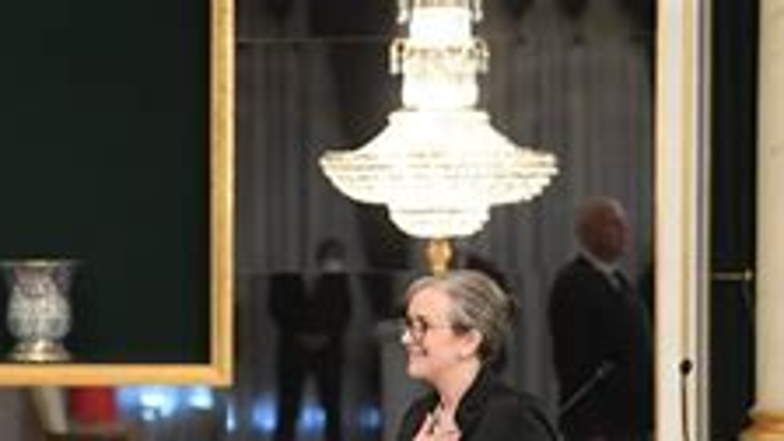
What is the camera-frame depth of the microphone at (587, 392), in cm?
1157.0
